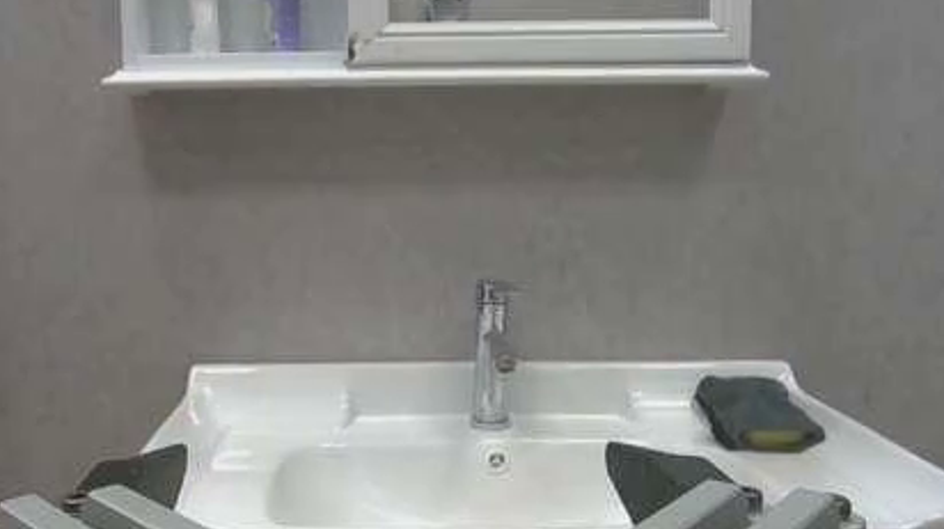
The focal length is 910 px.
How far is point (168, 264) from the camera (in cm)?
122.9
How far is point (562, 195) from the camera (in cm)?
120.4
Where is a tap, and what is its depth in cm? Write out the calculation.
Pixel: (493, 294)
Endpoints: (492, 430), (499, 283)
Size in the image = sqrt((499 - 492)^2 + (430 - 283)^2) = 147 px
Real size: about 19.2 cm
Depth = focal length * real size / size in the image = 910 * 19.2 / 147 = 118.9 cm
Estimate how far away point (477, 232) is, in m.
1.212
